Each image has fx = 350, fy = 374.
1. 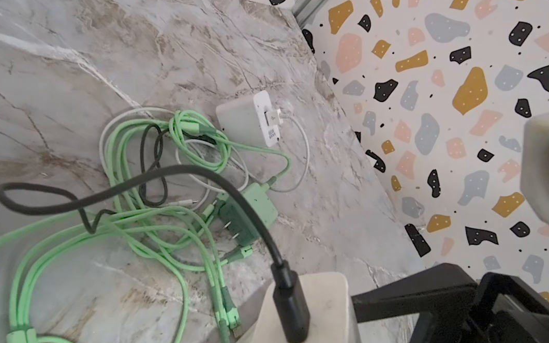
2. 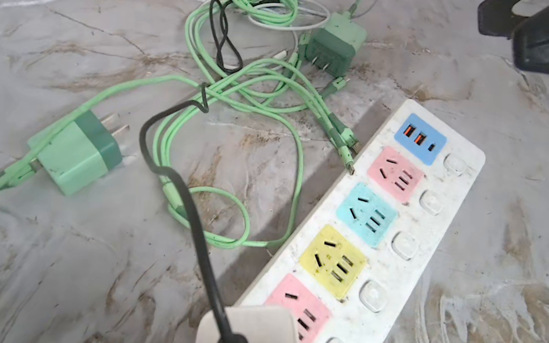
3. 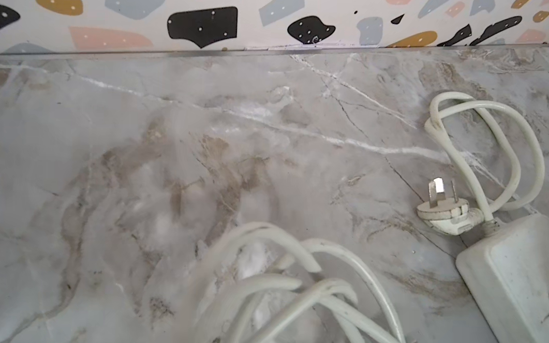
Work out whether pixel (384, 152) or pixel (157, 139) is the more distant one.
pixel (384, 152)
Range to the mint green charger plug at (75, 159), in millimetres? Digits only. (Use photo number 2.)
216
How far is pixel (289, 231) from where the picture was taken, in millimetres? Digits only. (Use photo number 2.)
257
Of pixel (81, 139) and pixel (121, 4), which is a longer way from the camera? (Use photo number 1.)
pixel (121, 4)
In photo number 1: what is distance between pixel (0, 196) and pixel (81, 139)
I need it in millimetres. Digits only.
71
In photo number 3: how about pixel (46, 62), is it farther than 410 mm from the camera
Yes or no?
no
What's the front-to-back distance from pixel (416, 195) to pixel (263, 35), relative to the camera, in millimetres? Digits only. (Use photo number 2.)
87
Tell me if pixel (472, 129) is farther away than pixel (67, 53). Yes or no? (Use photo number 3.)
yes
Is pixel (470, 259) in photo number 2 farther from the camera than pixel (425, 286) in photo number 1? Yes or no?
yes
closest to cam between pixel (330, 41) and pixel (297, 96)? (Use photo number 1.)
pixel (297, 96)
